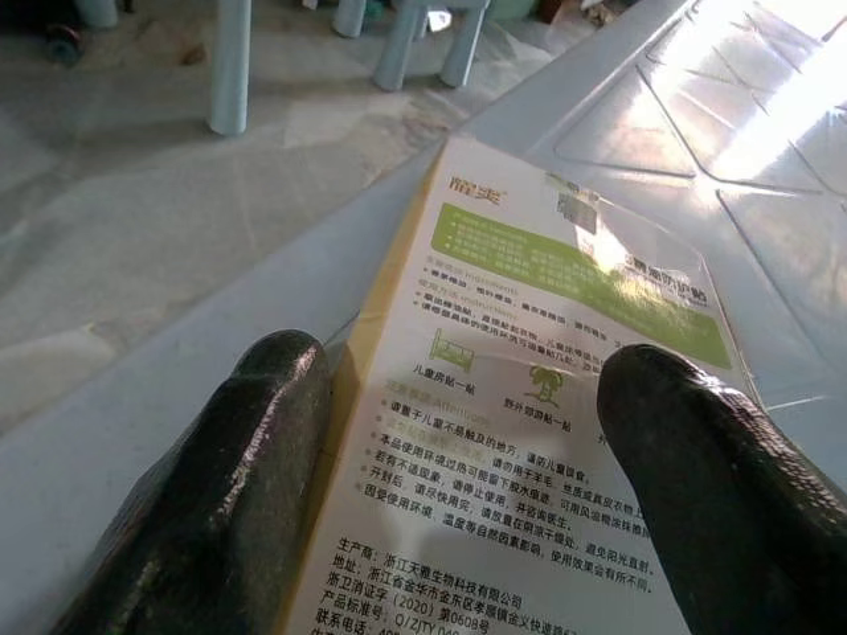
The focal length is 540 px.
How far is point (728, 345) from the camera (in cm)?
14.4
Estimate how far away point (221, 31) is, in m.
0.908
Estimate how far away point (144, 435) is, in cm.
10.4
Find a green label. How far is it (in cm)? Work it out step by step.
Location: (545, 263)
Opposite edges: (438, 221), (721, 339)
Span in the image = √((721 − 438)² + (339 − 221)²) = 307 px
Physical span ≈ 8.2 cm
Depth = focal length × physical span / span in the image = 540 × 8.2 / 307 = 14.4 cm
